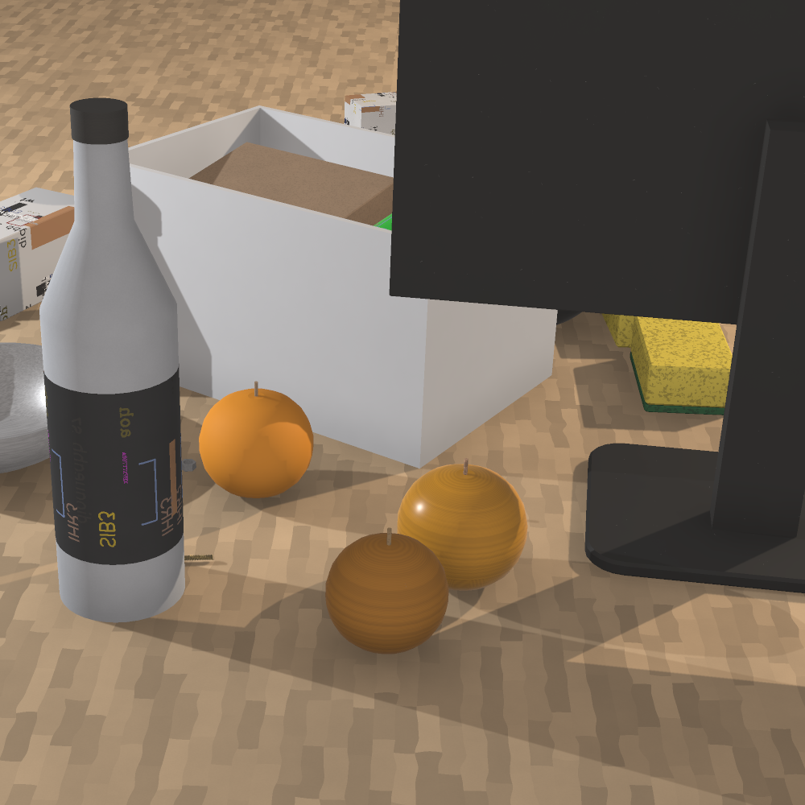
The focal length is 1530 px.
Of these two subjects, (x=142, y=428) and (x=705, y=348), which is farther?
(x=705, y=348)

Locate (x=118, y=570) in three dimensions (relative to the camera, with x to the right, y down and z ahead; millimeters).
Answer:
(-165, 98, 887)

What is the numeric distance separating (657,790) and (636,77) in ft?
1.361

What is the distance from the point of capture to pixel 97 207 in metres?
0.814

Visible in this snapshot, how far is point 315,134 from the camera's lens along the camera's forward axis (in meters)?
1.281

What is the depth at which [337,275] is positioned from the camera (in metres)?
1.069

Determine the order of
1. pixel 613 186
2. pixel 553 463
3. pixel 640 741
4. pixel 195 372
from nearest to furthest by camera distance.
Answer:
pixel 640 741 → pixel 613 186 → pixel 553 463 → pixel 195 372

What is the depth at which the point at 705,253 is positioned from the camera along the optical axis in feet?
3.133

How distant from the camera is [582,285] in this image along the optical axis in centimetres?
97.4

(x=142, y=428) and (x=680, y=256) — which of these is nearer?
(x=142, y=428)

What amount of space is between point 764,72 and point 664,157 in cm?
7.6

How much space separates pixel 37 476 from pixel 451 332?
305mm

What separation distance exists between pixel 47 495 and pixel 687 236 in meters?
0.458

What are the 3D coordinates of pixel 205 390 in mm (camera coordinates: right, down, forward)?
(-152, -10, 1182)

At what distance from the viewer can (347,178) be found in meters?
1.178

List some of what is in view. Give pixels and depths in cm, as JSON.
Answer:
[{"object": "bottle", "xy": [112, 392], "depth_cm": 83.8}]

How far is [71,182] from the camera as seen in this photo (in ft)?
5.389

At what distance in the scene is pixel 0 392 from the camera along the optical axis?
113.8cm
